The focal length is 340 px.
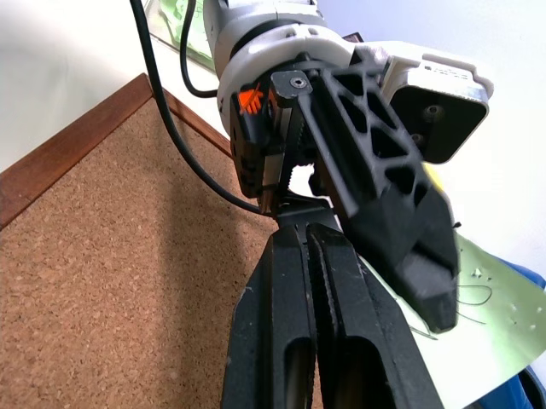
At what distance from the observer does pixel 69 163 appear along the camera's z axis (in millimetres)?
171

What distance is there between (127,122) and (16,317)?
0.445 ft

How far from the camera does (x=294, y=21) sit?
0.147 metres

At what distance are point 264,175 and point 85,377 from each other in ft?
0.342

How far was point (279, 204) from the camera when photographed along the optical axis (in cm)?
17.2

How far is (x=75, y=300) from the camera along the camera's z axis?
13.7cm

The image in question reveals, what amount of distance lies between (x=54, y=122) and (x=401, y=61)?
181mm

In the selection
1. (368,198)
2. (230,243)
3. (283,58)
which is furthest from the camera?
(230,243)

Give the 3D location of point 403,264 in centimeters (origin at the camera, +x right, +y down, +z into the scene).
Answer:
(3.1, 1.4, 7.7)

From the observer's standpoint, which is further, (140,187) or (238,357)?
(140,187)

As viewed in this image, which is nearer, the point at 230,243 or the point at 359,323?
the point at 359,323

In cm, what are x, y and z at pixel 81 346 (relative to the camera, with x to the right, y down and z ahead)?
(-7.3, 5.6, 13.0)

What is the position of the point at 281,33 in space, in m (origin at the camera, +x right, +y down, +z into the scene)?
(0.005, -0.067, 0.131)

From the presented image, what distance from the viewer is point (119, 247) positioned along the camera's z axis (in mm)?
164

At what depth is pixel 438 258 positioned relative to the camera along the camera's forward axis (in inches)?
3.13

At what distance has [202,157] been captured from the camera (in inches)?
9.89

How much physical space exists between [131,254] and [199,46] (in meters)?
0.261

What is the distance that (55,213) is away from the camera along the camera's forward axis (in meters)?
0.152

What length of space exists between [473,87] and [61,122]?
20.5cm

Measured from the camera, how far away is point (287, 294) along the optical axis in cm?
6.5

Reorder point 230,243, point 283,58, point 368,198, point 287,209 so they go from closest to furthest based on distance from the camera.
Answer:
point 368,198 < point 283,58 < point 287,209 < point 230,243

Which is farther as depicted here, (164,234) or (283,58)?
(164,234)

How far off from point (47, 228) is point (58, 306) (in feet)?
0.117
